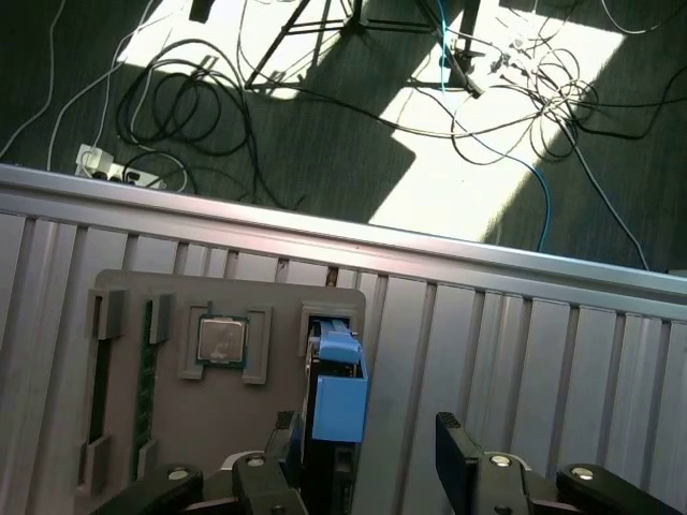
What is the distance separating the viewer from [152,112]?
3.865 ft

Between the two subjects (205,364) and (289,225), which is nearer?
(205,364)

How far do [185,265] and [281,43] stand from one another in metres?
1.064

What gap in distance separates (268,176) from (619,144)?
101.8 centimetres

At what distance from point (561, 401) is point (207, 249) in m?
0.310

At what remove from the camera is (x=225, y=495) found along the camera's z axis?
97 mm

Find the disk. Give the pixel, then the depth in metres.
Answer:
[337,403], 0.175 metres

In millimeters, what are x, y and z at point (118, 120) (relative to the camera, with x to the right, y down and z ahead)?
(-628, -398, 1174)

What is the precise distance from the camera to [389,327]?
0.338 meters

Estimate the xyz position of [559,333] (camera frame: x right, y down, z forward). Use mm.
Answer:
(176, 57, 343)

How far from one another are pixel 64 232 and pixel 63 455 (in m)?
0.172

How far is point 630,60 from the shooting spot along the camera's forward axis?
1.225 meters

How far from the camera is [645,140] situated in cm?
122.2

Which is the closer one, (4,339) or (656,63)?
(4,339)

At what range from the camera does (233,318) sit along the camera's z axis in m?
0.315

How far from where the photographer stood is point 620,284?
345mm

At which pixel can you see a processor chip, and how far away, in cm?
[223,341], 31.2 cm

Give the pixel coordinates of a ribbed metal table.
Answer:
[536, 364]

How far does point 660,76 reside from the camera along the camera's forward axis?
1.225 metres

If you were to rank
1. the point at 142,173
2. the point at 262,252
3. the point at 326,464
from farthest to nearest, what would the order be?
the point at 142,173 > the point at 262,252 > the point at 326,464

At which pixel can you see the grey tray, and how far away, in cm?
[203,430], 32.0 cm
